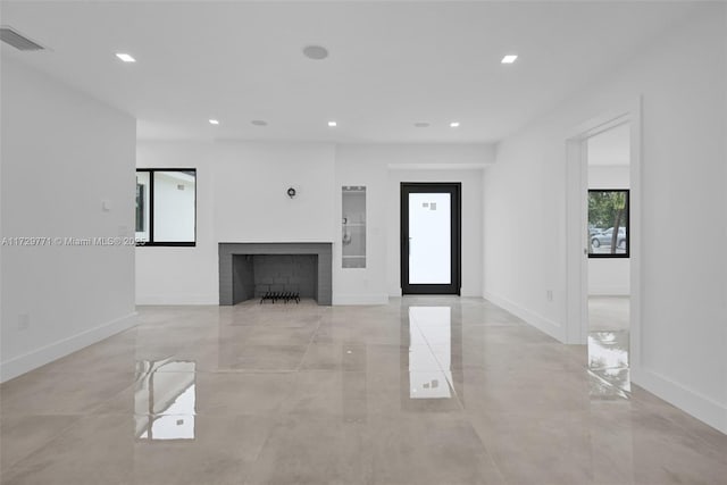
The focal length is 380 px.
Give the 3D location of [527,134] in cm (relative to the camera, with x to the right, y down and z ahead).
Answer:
(213, -140, 500)

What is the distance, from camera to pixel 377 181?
20.8 ft

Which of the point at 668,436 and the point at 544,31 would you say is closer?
the point at 668,436

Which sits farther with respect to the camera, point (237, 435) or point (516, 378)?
point (516, 378)

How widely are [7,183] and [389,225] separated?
199 inches

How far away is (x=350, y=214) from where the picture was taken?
641cm

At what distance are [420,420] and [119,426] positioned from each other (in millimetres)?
1779

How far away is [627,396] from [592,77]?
106 inches

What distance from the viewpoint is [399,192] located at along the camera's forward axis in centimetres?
709

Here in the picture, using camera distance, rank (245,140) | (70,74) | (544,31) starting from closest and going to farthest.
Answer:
(544,31) < (70,74) < (245,140)

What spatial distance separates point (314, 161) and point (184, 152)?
2136 millimetres

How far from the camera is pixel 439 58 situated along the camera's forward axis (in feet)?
10.3

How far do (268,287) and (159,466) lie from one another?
502 cm

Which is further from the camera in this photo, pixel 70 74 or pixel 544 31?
pixel 70 74

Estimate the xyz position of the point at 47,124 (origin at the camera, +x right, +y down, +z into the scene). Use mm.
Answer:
(-2880, -1075, 3504)

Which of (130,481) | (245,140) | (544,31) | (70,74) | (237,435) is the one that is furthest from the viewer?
(245,140)

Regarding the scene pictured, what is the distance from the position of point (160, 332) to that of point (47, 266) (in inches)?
55.3

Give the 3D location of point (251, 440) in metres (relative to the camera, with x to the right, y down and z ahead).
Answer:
(-0.61, 1.08, 2.10)

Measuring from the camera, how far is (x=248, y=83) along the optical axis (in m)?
3.70

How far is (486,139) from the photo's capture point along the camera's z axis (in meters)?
5.91

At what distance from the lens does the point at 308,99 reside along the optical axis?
412 cm

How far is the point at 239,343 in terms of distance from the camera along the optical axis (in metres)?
4.02

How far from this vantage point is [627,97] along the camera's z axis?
10.2ft
